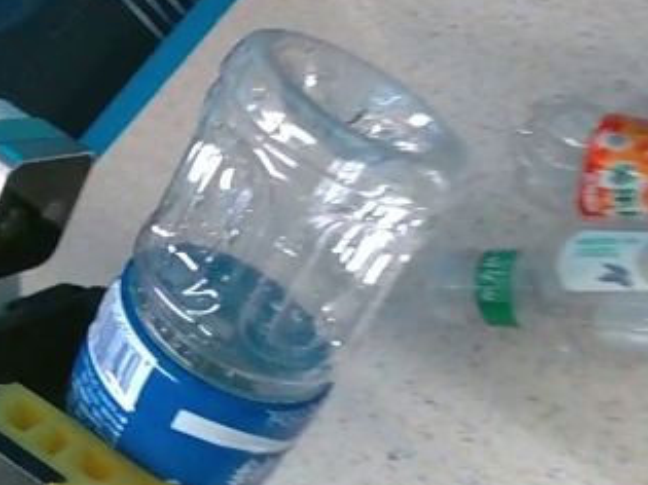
distance point (237, 383) and point (29, 165)
Measure in cm. Digits only. Answer: 8
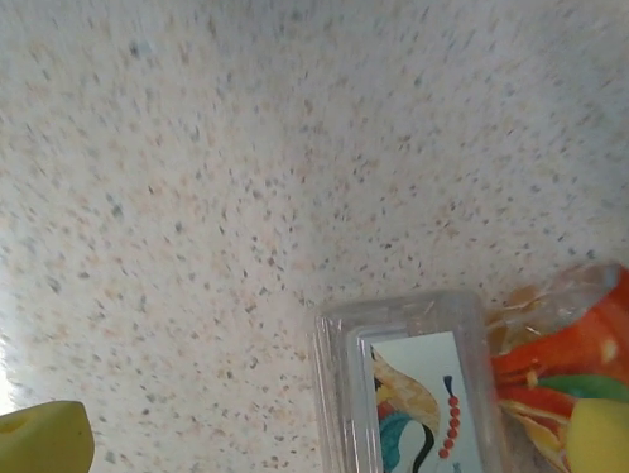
distance point (421, 302) and point (113, 41)
Measure in cm. Digits only. Answer: 17
